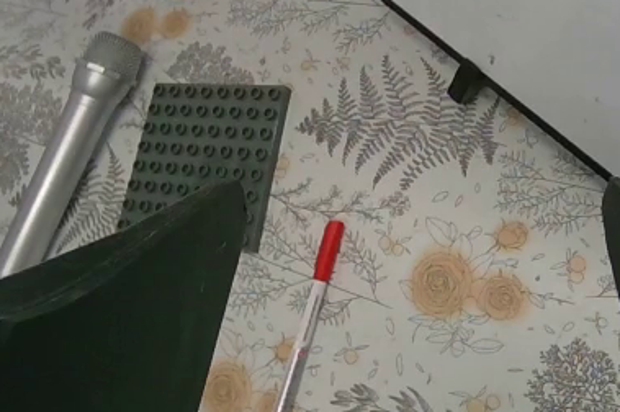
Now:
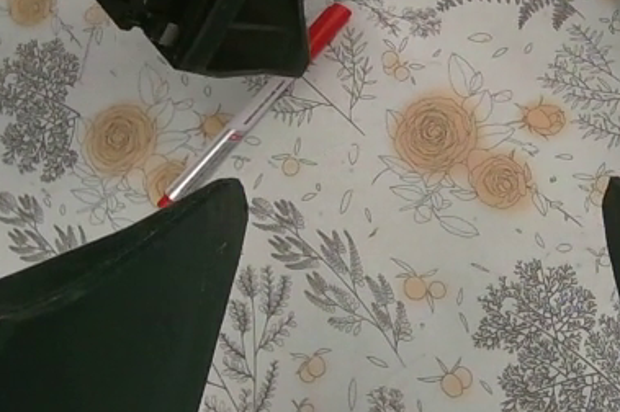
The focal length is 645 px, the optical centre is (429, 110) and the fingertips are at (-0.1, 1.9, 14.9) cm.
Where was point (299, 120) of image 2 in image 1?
[342, 318]
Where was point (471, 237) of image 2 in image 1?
[499, 350]
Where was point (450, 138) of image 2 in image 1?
[452, 281]
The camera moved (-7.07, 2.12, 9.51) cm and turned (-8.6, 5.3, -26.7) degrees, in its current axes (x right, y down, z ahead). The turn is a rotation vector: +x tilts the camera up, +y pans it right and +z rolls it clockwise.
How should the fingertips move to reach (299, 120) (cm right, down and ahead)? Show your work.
In image 1: (342, 318)
Lens distortion: small
Corrected for the turn = (342, 318) rotated by (8.6, -5.3, 26.7) degrees = (224, 149)
Shift in x = 224 - 299 = -75 px
Pixels from centre = 224 - 429 = -205 px
Depth = (focal length * move right - pixels from centre * move ahead) / shift = (645 * (-7.07) - (-205) * 9.51) / (-75) = (-4560.15 - (-1949.55)) / (-75) = -2610.6 / (-75) = 34.8 cm
Right of the camera = (x - centre x) * depth / focal length = (299 - 429) * 34.8 / 645 = -7.0 cm
Down from the camera = (y - centre y) * depth / focal length = (120 - 110) * 34.8 / 645 = 0.5 cm
Offset = (right, down, depth) - fingertips = (-7.0, 0.5, 34.8) - (-0.1, 1.9, 14.9) = (-6.9, -1.4, 19.9) cm
Would the fingertips close on that exact spot? no
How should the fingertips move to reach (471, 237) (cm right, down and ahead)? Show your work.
In image 1: (499, 350)
Lens distortion: small
Corrected for the turn = (499, 350) rotated by (8.6, -5.3, 26.7) degrees = (351, 240)
Shift in x = 351 - 471 = -120 px
Pixels from centre = 351 - 429 = -78 px
Depth = (focal length * move right - pixels from centre * move ahead) / shift = (645 * (-7.07) - (-78) * 9.51) / (-120) = (-4560.15 - (-741.78)) / (-120) = -3818.37 / (-120) = 31.8 cm
Right of the camera = (x - centre x) * depth / focal length = (471 - 429) * 31.8 / 645 = 2.1 cm
Down from the camera = (y - centre y) * depth / focal length = (237 - 110) * 31.8 / 645 = 6.3 cm
Offset = (right, down, depth) - fingertips = (2.1, 6.3, 31.8) - (-0.1, 1.9, 14.9) = (2.2, 4.4, 16.9) cm
Would the fingertips close on that exact spot? no
